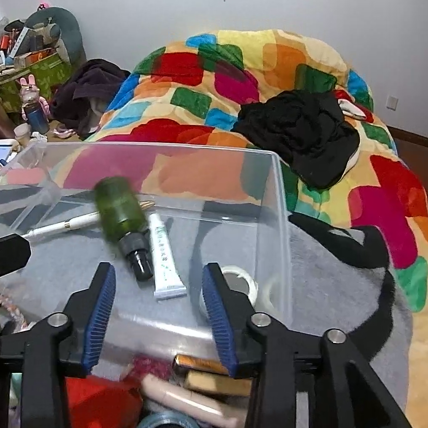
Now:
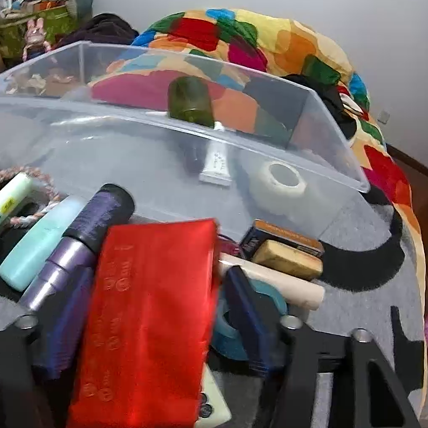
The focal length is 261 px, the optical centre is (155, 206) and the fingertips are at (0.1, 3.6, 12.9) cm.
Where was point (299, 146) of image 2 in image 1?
[269, 215]
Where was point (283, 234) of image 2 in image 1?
[202, 365]
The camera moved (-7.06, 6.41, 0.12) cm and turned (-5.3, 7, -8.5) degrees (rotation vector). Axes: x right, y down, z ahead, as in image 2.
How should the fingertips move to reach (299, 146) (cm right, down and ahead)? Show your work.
Match in image 1: (269, 215)
Lens distortion: too large to triangulate
Depth by eye ~ 21.5 cm
Right of the camera ~ 13.6 cm
Down from the camera ~ -5.7 cm
Offset = (right, down, depth) - fingertips = (13.6, -5.7, 21.5) - (0.1, 3.6, 12.9) = (13.5, -9.3, 8.6) cm
If I closed now, would that point be between the fingertips? no
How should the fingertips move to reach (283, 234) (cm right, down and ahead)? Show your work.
Match in image 1: (202, 365)
Lens distortion: large, but it mostly cancels out here
With the camera's turn undone = (202, 365) rotated by (5.3, -7, 8.5) degrees = (147, 335)
Shift in x = 147 - 283 = -136 px
Pixels from centre = 147 - 155 = -8 px
Depth = (focal length * move right - pixels from centre * move ahead) / shift = (261 * (-7.06) - (-8) * 0.12) / (-136) = (-1842.66 - (-0.96)) / (-136) = -1841.7 / (-136) = 13.5 cm
Right of the camera ~ 7.3 cm
Down from the camera ~ 1.6 cm
Offset = (right, down, depth) - fingertips = (7.3, 1.6, 13.5) - (0.1, 3.6, 12.9) = (7.2, -2.0, 0.6) cm
If I closed now, would that point be between the fingertips? no
